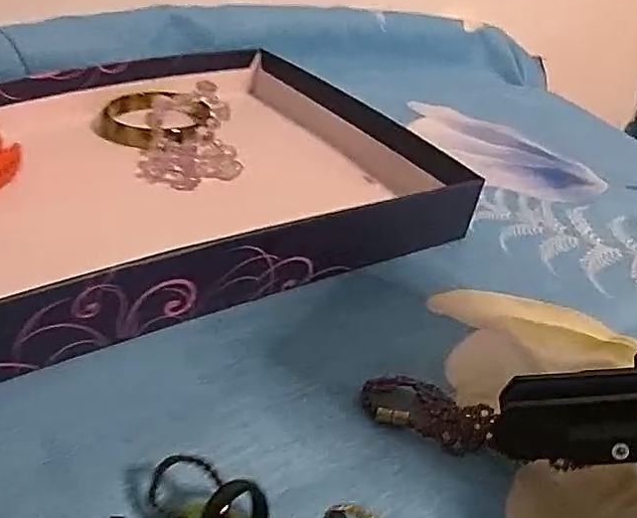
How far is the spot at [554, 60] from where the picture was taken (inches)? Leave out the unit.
28.9

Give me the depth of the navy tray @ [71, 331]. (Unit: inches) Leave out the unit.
6.7

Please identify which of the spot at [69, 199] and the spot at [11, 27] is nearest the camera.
spot at [69, 199]

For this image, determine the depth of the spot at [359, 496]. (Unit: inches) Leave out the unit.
6.2

